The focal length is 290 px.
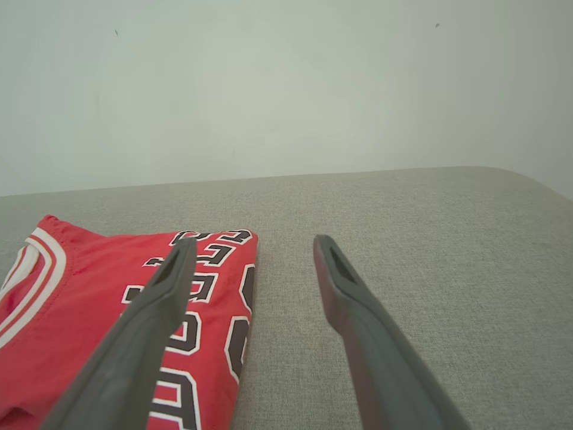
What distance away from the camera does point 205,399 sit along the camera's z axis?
0.466ft

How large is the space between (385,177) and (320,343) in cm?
31.3

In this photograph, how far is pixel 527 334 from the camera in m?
0.20

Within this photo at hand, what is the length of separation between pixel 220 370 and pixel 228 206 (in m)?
0.24

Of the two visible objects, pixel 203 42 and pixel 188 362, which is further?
pixel 203 42

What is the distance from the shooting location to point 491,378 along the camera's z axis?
0.17 meters

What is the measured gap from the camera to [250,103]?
588mm

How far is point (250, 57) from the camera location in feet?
1.82

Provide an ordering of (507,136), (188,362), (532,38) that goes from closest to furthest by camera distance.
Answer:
1. (188,362)
2. (532,38)
3. (507,136)

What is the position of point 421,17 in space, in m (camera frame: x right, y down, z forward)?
(0.227, -0.333, 0.523)

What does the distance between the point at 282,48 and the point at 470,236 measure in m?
0.45

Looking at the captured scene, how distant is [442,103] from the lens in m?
0.58

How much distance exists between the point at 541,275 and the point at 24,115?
0.90 meters

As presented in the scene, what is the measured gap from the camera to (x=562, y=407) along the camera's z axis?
15.7cm

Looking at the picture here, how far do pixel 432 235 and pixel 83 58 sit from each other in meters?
0.68

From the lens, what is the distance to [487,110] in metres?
0.58

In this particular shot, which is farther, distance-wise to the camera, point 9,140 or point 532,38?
point 9,140

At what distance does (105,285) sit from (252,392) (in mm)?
127

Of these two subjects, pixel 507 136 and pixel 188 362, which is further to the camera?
pixel 507 136

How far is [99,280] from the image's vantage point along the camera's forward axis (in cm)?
20.0

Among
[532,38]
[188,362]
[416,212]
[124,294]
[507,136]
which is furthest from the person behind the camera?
[507,136]

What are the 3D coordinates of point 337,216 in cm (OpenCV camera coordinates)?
(5.7, 0.1, 33.3)

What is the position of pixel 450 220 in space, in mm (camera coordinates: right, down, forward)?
(173, 6, 317)
